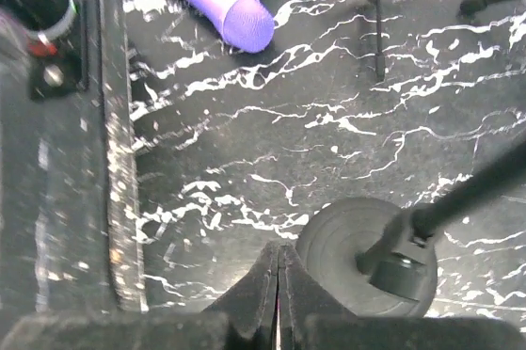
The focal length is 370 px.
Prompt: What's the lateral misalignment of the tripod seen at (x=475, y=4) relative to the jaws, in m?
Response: 0.183 meters right.

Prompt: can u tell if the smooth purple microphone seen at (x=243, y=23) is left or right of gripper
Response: Should be left.

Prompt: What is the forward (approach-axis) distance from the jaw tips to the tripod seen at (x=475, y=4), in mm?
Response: It's 285 millimeters.

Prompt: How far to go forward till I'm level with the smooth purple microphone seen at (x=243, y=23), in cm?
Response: 26.3 centimeters or so.

